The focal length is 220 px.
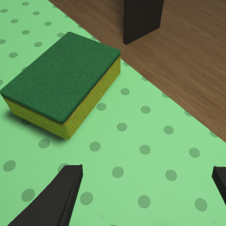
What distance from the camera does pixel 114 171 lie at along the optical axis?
19.5 cm

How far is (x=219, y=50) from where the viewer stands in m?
1.587

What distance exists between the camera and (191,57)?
1546 mm

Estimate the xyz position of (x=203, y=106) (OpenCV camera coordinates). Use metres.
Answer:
(0.542, -0.035, 1.286)

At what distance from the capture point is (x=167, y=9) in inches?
75.55

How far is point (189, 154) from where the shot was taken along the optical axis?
0.202m

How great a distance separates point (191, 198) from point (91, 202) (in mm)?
81

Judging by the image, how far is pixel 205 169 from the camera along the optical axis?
7.59 inches

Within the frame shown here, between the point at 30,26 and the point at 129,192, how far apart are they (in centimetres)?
26.2

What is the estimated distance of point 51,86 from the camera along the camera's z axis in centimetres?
20.9

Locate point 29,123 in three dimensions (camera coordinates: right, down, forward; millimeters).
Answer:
(-81, 10, 227)

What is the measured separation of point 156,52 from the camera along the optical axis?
1.577 meters

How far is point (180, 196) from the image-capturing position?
18.0 cm

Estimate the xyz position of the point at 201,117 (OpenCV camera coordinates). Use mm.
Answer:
(512, 27, 1241)
